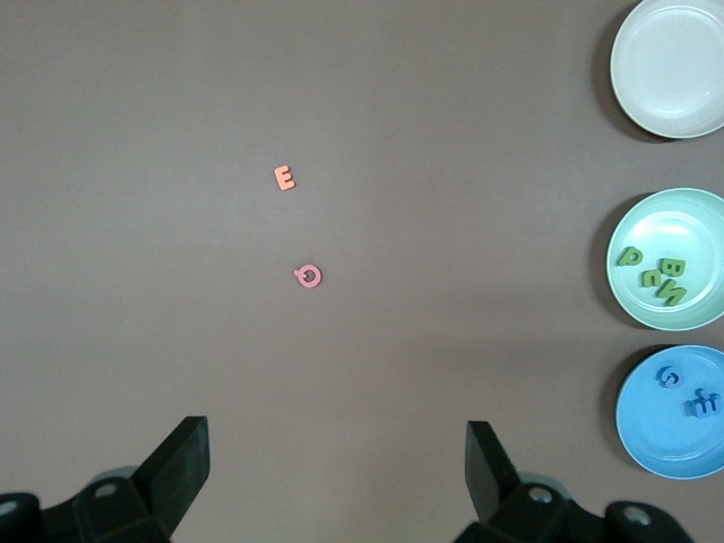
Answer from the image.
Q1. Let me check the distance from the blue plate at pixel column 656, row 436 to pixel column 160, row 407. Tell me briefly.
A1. 74.2 cm

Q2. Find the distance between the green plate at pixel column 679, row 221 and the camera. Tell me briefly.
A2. 61.2 cm.

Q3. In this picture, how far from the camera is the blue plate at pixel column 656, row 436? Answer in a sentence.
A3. I'd estimate 63.9 cm.

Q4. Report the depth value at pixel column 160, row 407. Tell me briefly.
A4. 66.2 cm from the camera.

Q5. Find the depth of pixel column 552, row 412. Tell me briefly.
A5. Estimated at 64.7 cm.

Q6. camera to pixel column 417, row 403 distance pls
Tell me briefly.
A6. Depth: 65.1 cm.

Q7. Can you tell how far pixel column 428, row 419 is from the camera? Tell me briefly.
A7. 65.3 cm.

